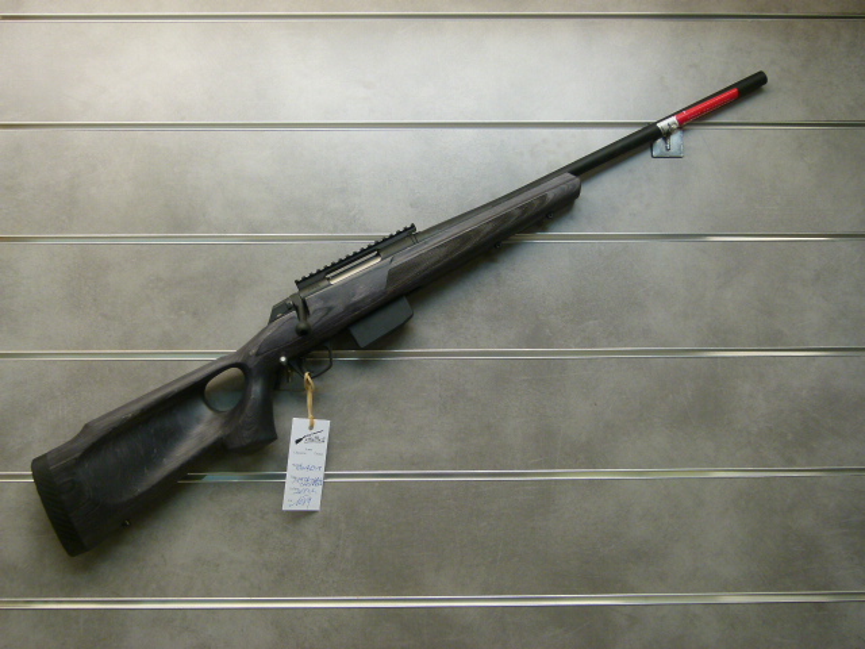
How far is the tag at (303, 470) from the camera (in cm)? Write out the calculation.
Endpoints: (307, 418), (295, 511)
Real size: about 11.2 cm
Size in pixels = sqrt((307 - 295)^2 + (511 - 418)^2) = 94 px
Focal length: about 850 px
Depth = focal length * real size / size in pixels = 850 * 11.2 / 94 = 101.3 cm
